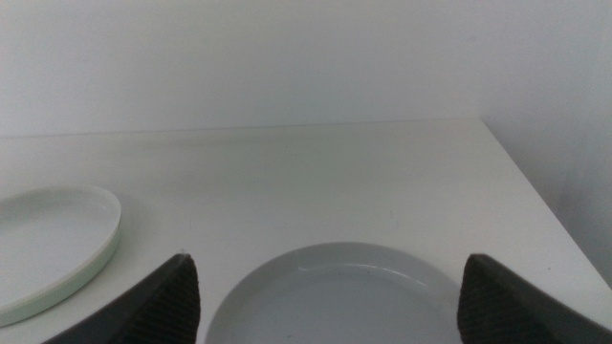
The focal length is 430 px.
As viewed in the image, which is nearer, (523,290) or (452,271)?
(523,290)

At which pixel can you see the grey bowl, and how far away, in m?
(334, 296), 0.342 m

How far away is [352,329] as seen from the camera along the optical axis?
12.38 inches

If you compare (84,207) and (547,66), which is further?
(547,66)

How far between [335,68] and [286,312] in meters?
0.378

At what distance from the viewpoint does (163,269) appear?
0.104 m

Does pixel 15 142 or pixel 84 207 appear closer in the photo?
pixel 84 207

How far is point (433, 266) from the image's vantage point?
373mm

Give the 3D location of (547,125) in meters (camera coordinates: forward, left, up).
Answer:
(0.643, -0.356, 0.067)

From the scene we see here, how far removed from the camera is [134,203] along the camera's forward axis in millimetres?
473

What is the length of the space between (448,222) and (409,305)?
0.125m

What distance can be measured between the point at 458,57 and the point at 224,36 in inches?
12.63

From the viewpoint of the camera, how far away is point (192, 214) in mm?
452

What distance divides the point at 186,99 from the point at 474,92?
0.415 metres

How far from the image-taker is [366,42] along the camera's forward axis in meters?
0.587

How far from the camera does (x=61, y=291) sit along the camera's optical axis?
0.350 meters

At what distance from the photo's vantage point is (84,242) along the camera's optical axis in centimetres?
41.5

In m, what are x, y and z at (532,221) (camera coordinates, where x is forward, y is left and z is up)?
(0.423, -0.220, -0.049)
